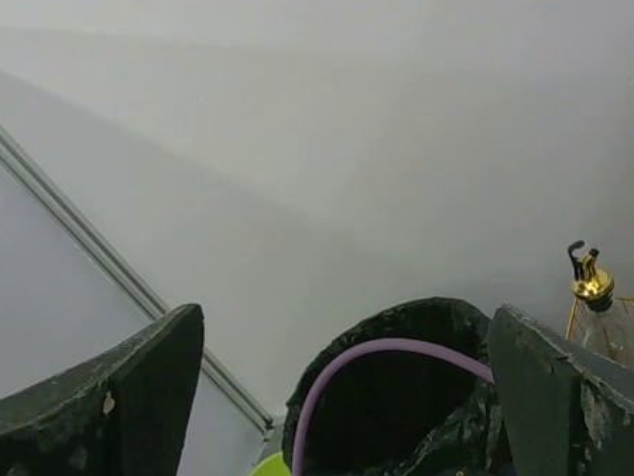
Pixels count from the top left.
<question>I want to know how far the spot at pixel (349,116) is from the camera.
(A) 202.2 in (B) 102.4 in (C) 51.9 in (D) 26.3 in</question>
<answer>(D)</answer>
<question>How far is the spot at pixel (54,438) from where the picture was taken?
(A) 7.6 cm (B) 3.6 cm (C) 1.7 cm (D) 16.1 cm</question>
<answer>(A)</answer>
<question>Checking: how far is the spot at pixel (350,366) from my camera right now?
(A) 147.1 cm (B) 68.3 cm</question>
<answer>(B)</answer>
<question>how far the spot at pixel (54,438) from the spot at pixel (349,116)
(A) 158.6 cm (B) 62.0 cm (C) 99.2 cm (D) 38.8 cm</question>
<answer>(B)</answer>
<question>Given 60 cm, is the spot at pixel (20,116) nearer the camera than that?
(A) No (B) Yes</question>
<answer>(A)</answer>
